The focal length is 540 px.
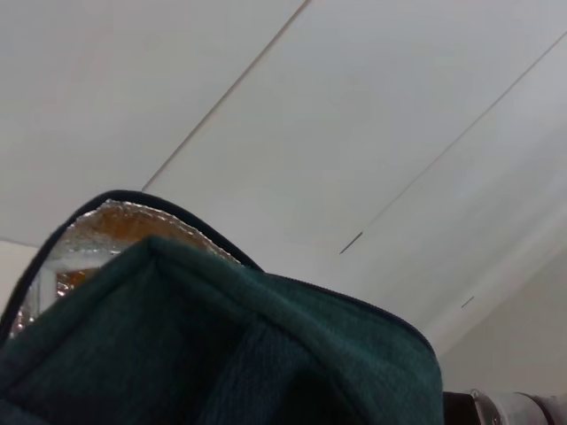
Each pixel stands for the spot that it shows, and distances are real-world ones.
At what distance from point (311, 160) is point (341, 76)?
0.329 feet

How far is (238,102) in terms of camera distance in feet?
1.474

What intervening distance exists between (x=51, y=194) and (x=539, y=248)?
124.3 centimetres

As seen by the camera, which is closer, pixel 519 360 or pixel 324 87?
pixel 324 87

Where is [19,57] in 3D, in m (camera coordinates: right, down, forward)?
(-0.156, -0.095, 0.329)

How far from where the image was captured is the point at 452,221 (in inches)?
35.18

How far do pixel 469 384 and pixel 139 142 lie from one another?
146.7 cm

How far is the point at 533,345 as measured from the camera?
155.9cm

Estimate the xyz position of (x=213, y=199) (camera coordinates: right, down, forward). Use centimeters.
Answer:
(-6.3, -1.5, 52.2)

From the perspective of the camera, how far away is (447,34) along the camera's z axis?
20.95 inches

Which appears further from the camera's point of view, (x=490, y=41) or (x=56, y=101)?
(x=490, y=41)

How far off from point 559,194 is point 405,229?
483mm

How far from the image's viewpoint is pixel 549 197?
42.58 inches

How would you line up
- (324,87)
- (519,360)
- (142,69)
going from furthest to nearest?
(519,360) > (324,87) > (142,69)

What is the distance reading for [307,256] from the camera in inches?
27.90

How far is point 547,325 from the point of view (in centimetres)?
155.2

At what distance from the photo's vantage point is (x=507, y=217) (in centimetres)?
102.9

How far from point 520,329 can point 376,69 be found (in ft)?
4.308

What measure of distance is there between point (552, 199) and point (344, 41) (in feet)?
2.708

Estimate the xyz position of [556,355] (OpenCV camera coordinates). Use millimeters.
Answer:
(786, 397, 1536)

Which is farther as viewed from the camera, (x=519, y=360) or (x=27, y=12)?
(x=519, y=360)

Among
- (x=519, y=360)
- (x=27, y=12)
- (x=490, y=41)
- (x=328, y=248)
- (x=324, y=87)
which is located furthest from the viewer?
(x=519, y=360)

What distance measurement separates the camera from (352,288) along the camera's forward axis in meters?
0.864
